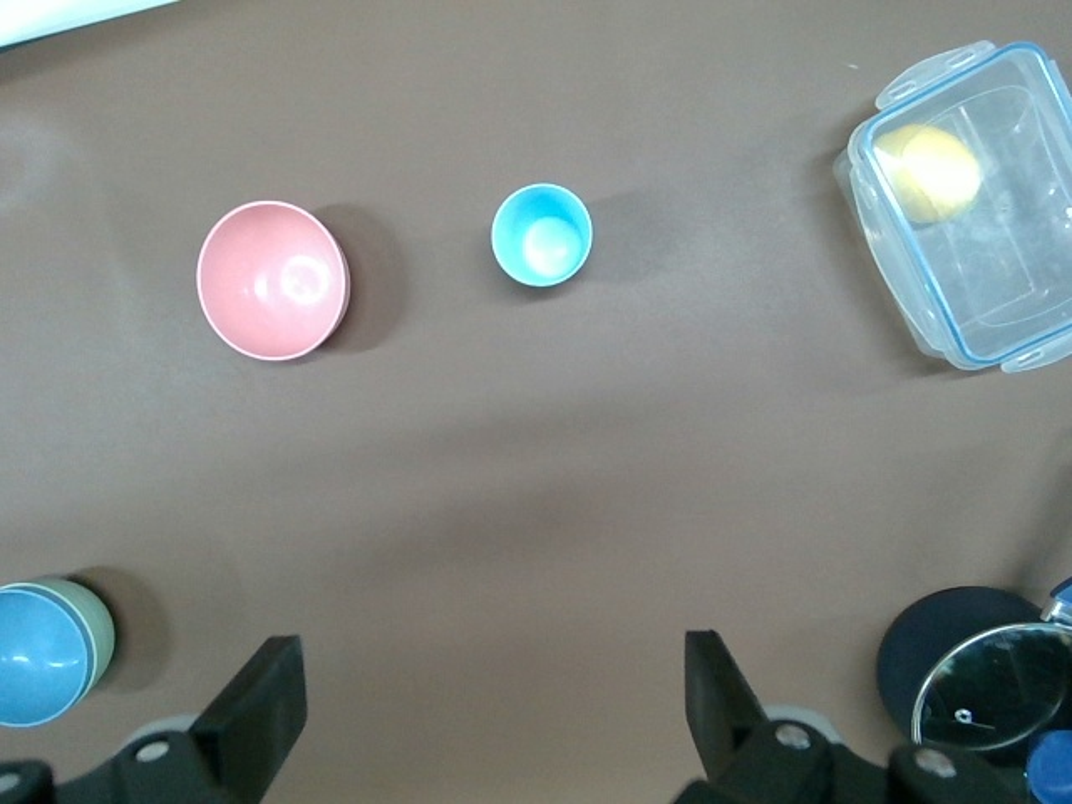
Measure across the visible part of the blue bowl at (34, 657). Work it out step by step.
Actual size ≈ 11.5 cm
Opposite edges: (46, 598), (46, 721)
Size in pixels = 721 − 598 = 123 px
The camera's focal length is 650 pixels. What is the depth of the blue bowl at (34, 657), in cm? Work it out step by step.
Distance from the camera = focal length × actual size ÷ size in pixels = 650 × 11.5 ÷ 123 = 60.8 cm
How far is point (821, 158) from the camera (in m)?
0.535
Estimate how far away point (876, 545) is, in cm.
56.7
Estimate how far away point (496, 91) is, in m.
0.560
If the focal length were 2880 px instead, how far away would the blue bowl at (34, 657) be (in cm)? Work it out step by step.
Distance from the camera = focal length × actual size ÷ size in pixels = 2880 × 11.5 ÷ 123 = 269.3 cm
